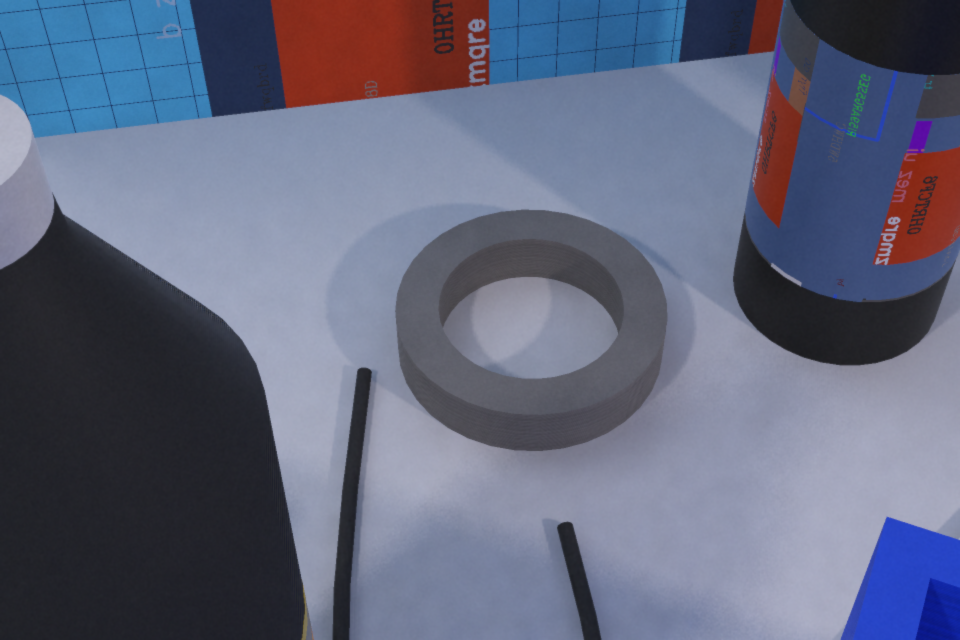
Which is nearer to us in this shot, the surface at (754, 251) or the surface at (40, 455)? Answer: The surface at (40, 455) is nearer the lens.
Looking at this photo, what's the depth of the surface at (236, 621) (cm)? Answer: That's 30.2 cm.
Which is farther from the spot the photo was taken from, the surface at (379, 106) or the surface at (301, 599)? Answer: The surface at (379, 106), it's more distant.
Does the surface at (847, 98) fall at a range of less than 21 cm from the camera? True or false? Answer: false
